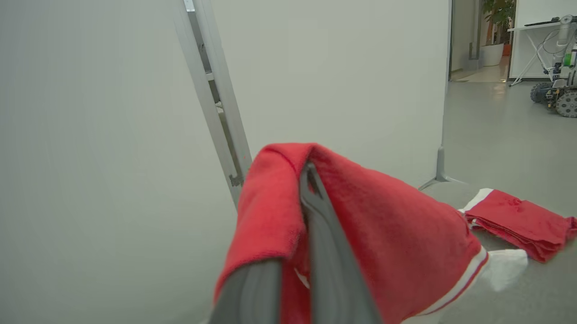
> camera distance: the spot at pixel <301, 86> less than the spot at pixel <527, 250>?
no
> Which is closest to the camera between the spot at pixel <199, 80> and the spot at pixel <291, 105>?
the spot at pixel <199, 80>
> What's the 3D distance the spot at pixel <152, 148> to the spot at pixel <387, 34>?
~743 millimetres
> How far is the spot at pixel <532, 214> to the spot at pixel <527, 250>?
~104 millimetres
> Is the spot at pixel <387, 34> farther from the camera than the spot at pixel <532, 214>, or is it the other way around?
the spot at pixel <387, 34>
